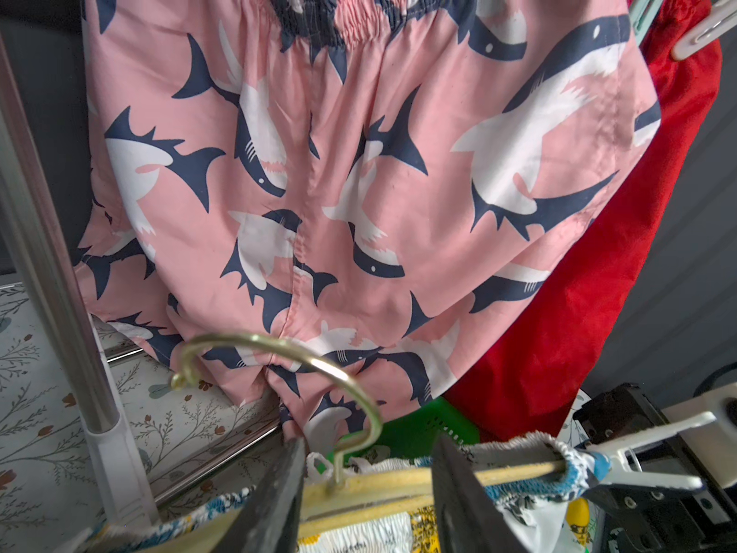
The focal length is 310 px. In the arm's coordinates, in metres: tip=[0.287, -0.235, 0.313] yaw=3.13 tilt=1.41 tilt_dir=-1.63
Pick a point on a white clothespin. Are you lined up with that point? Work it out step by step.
White clothespin: at (709, 33)
Going straight down, the gripper lands: below the picture
Offset right in the picture ≈ 0.172 m
Offset up in the picture ≈ 0.194 m
Picture right, in the arm's axes = (cos(yaw), sin(yaw)) = (cos(3.13), sin(3.13)) = (-1.000, 0.012)
Picture up, in the arm's axes = (-sin(yaw), cos(yaw)) = (-0.012, -1.000)
Move = offset right × picture right + offset up × picture up = 0.172 × (-1.000, 0.012) + 0.194 × (-0.012, -1.000) = (-0.174, -0.192) m
Goal = tip + move = (0.287, -0.235) + (-0.174, -0.192) = (0.113, -0.427) m
Length of the move = √((-0.174)² + (-0.192)²) = 0.259 m
Lined up (within 0.02 m)? 0.259 ≥ 0.02, so no
